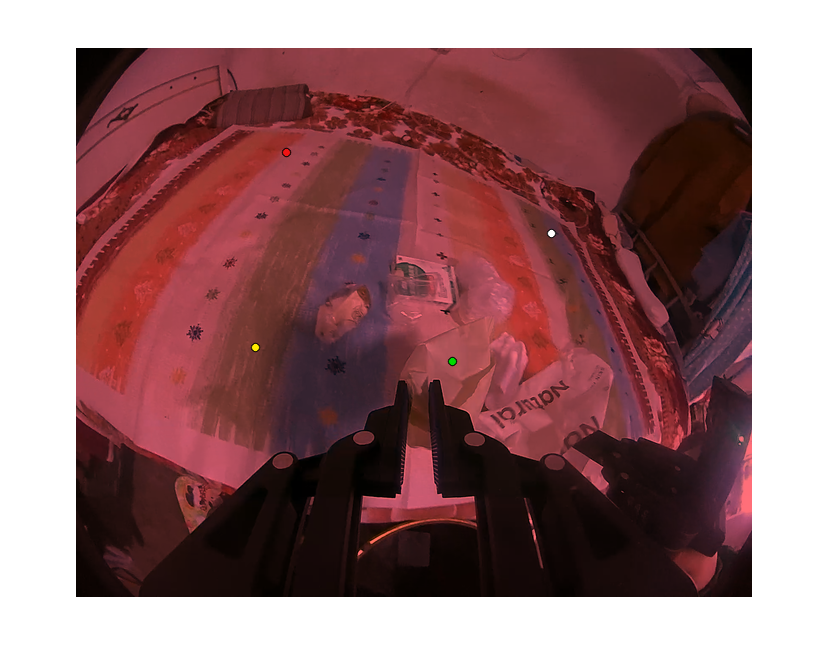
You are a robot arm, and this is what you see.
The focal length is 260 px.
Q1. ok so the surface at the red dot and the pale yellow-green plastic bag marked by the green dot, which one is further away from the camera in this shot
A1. The surface at the red dot

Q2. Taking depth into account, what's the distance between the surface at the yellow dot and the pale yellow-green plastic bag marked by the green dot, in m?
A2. 0.229m

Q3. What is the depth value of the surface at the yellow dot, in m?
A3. 0.255m

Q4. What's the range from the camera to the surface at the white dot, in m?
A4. 0.742m

